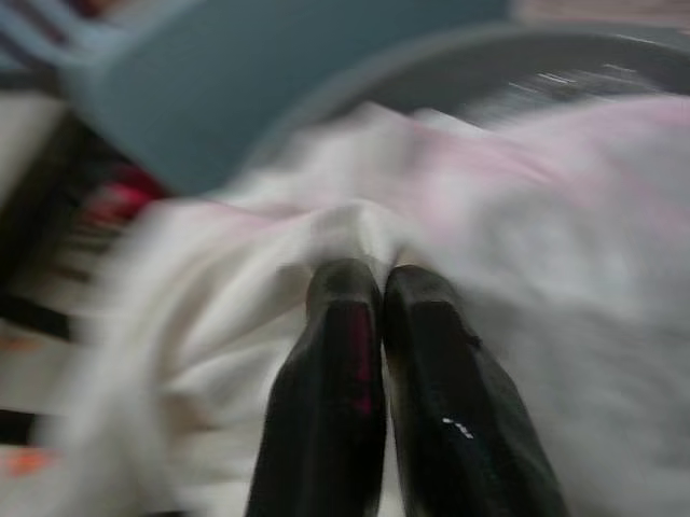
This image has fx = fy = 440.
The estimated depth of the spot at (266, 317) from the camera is 10.2 centimetres.
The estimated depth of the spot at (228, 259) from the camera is 10.9 centimetres.
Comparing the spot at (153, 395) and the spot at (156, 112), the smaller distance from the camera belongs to the spot at (153, 395).
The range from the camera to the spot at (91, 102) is 29.0 centimetres.
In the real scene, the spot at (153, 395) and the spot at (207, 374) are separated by 1.4 centimetres, point to point.
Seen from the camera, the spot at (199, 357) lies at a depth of 10.2 centimetres.
